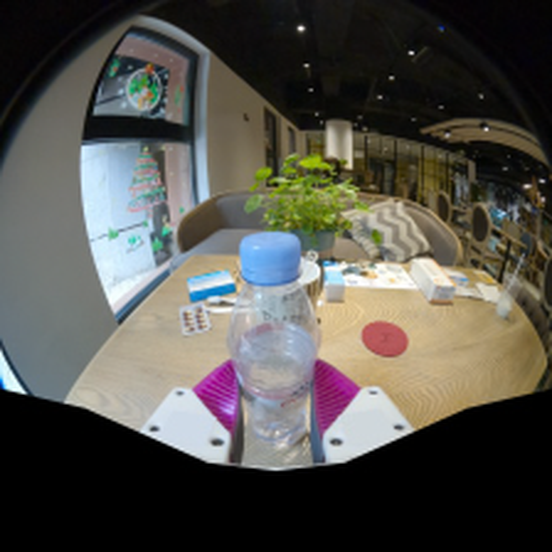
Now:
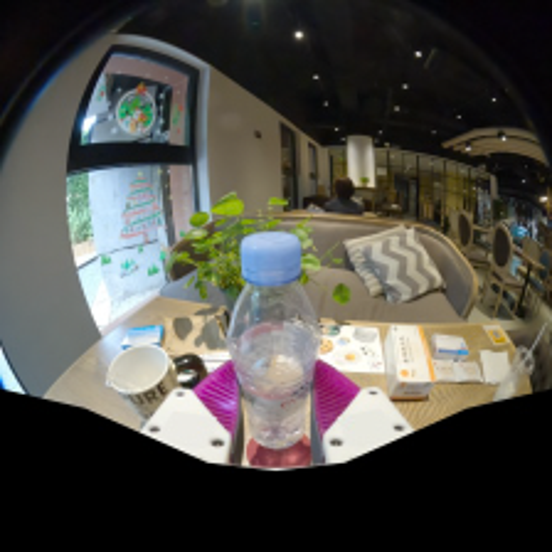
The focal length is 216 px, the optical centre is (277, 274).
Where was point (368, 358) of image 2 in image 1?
[404, 281]
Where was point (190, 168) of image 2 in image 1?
[189, 147]
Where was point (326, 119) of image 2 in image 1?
[306, 105]
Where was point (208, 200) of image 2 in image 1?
[205, 178]
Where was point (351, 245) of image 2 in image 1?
[348, 215]
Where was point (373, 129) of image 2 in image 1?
[352, 114]
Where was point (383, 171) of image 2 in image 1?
[360, 154]
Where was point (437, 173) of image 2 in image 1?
[414, 157]
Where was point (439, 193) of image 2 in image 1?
[415, 176]
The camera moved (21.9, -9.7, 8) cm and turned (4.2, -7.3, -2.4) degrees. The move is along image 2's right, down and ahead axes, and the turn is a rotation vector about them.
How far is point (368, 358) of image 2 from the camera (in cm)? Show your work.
In image 1: (404, 281)
Lens distortion: too large to triangulate
Estimated depth ≈ 37.5 cm
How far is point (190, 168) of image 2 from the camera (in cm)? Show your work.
In image 1: (189, 147)
Lens distortion: too large to triangulate
Estimated depth ≈ 154.0 cm
